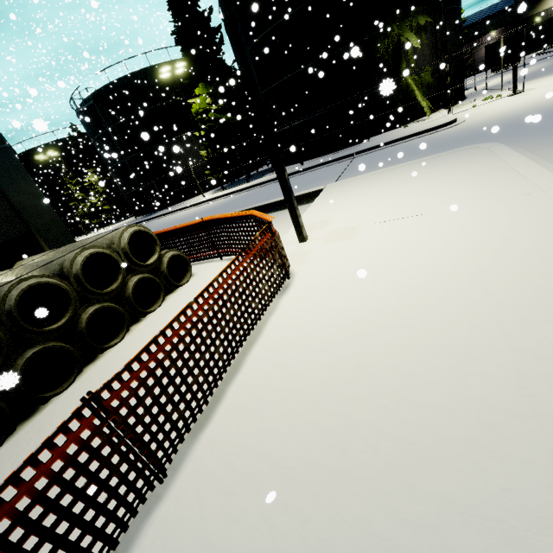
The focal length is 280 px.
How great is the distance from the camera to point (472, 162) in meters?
7.20

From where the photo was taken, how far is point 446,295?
10.6 feet

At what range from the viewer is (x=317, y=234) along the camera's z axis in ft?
21.3

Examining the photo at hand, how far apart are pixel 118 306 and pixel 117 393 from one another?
400cm

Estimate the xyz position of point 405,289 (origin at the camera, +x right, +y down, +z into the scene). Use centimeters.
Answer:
(167, 17, 358)

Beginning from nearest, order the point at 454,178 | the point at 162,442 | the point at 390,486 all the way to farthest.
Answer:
the point at 390,486
the point at 162,442
the point at 454,178

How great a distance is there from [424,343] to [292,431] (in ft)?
5.03

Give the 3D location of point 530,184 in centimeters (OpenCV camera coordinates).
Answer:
(457, -166, 498)

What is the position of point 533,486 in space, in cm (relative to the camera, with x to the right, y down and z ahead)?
(149, 121, 160)

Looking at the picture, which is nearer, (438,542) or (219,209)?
(438,542)

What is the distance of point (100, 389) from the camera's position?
6.88 feet

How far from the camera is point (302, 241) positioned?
6.35 metres

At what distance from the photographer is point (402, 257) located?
430 cm

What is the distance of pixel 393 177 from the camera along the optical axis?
28.3 feet

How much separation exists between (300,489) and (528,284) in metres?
3.04

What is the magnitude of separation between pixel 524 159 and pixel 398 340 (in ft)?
20.2

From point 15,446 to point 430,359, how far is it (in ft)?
17.8

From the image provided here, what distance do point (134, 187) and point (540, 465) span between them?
3648 centimetres

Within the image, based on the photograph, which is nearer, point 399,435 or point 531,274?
point 399,435

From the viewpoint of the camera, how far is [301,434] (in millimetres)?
2369

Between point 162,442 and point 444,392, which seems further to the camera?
point 162,442

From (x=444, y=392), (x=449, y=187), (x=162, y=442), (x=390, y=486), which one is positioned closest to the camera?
(x=390, y=486)

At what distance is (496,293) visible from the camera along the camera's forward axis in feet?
9.81
